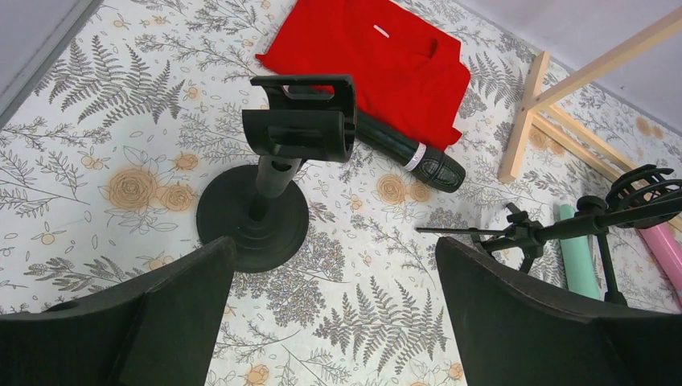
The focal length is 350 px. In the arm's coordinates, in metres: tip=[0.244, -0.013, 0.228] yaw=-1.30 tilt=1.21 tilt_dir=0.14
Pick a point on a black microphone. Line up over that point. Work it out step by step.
Black microphone: at (406, 153)
Going straight down, the gripper lands at: (266, 278)
Gap right in the picture ~ 0.150 m
Gap up in the picture ~ 0.146 m
Picture right, in the arm's axes = (cos(yaw), sin(yaw)) = (cos(-1.30), sin(-1.30)) = (0.267, -0.964)
Picture up, in the arm's axes = (-sin(yaw), cos(yaw)) = (0.964, 0.267)
Move = gap right * picture right + gap up * picture up = 0.150 * (0.267, -0.964) + 0.146 * (0.964, 0.267) = (0.181, -0.106) m
Target = tip + move = (0.244, -0.013) + (0.181, -0.106) = (0.425, -0.119) m
Distance to move = sqrt(0.181**2 + (-0.106)**2) = 0.210 m
Already lined up (within 0.02 m)? 0.210 >= 0.02, so no
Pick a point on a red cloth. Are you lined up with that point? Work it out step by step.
Red cloth: at (378, 56)
Going straight down, the gripper lands at: (266, 278)
Gap right in the picture ~ 0.120 m
Gap up in the picture ~ 0.283 m
Picture right, in the arm's axes = (cos(yaw), sin(yaw)) = (cos(-1.30), sin(-1.30)) = (0.267, -0.964)
Picture up, in the arm's axes = (-sin(yaw), cos(yaw)) = (0.964, 0.267)
Move = gap right * picture right + gap up * picture up = 0.120 * (0.267, -0.964) + 0.283 * (0.964, 0.267) = (0.305, -0.040) m
Target = tip + move = (0.244, -0.013) + (0.305, -0.040) = (0.549, -0.053) m
Distance to move = sqrt(0.305**2 + (-0.040)**2) = 0.308 m
Lined up (within 0.02 m)? 0.308 >= 0.02, so no
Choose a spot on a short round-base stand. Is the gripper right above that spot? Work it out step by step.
Short round-base stand: at (256, 218)
Going straight down, the gripper lands at: (266, 278)
Gap right in the picture ~ -0.017 m
Gap up in the picture ~ 0.056 m
Picture right, in the arm's axes = (cos(yaw), sin(yaw)) = (cos(-1.30), sin(-1.30)) = (0.267, -0.964)
Picture up, in the arm's axes = (-sin(yaw), cos(yaw)) = (0.964, 0.267)
Move = gap right * picture right + gap up * picture up = -0.017 * (0.267, -0.964) + 0.056 * (0.964, 0.267) = (0.049, 0.031) m
Target = tip + move = (0.244, -0.013) + (0.049, 0.031) = (0.293, 0.018) m
Distance to move = sqrt(0.049**2 + 0.031**2) = 0.058 m
Lined up (within 0.02 m)? 0.058 >= 0.02, so no
